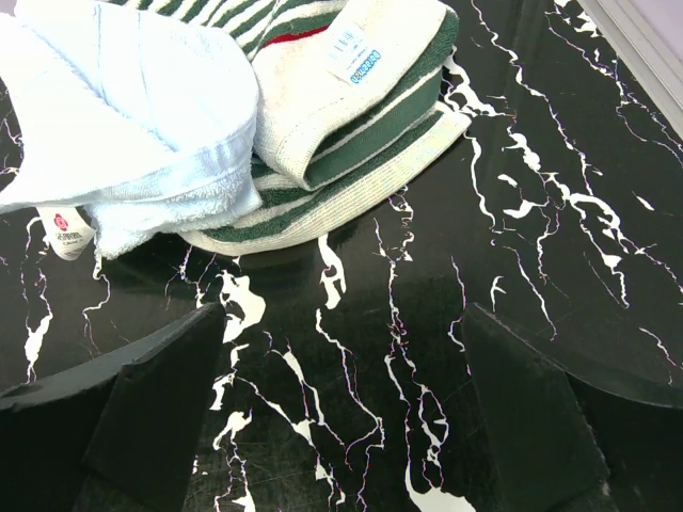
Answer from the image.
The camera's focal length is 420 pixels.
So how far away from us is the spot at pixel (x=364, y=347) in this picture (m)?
0.208 m.

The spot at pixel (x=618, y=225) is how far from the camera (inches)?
8.4 in.

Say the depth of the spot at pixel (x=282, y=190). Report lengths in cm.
22.0 cm.

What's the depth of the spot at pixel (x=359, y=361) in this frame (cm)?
20.5 cm.

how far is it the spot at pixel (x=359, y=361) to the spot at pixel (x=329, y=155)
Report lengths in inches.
4.3 in.

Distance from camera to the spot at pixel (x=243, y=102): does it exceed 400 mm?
No.

